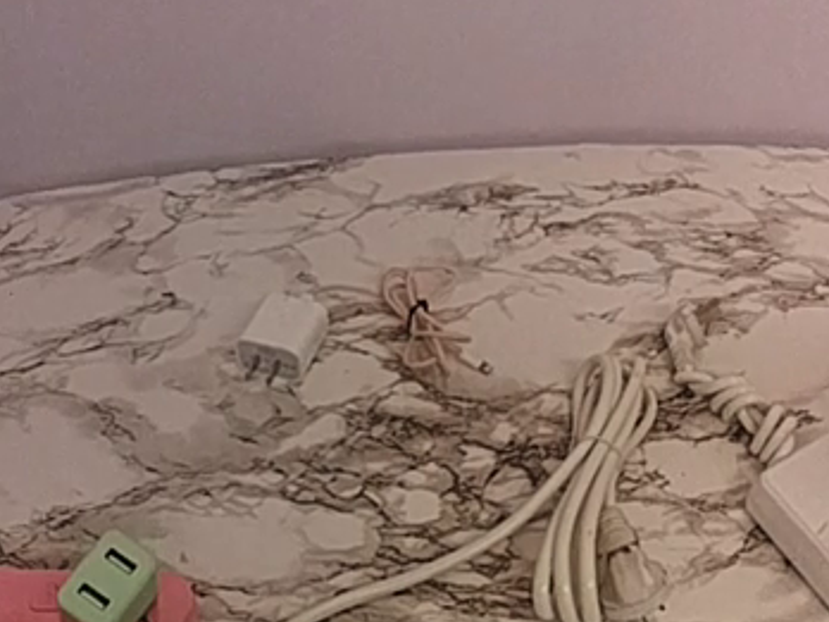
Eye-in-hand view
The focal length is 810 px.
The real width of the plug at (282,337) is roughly 4 cm.
